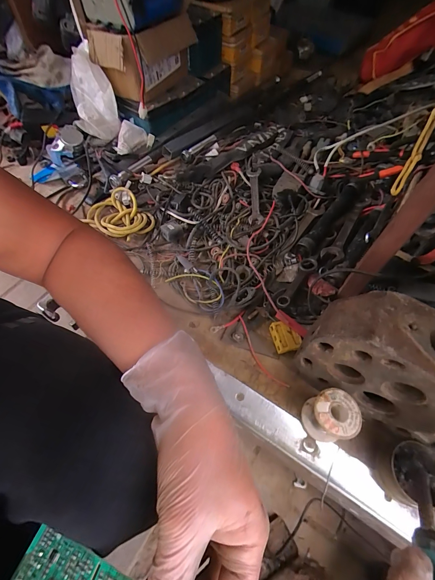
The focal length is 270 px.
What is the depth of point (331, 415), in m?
0.318
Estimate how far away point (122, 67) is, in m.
0.543
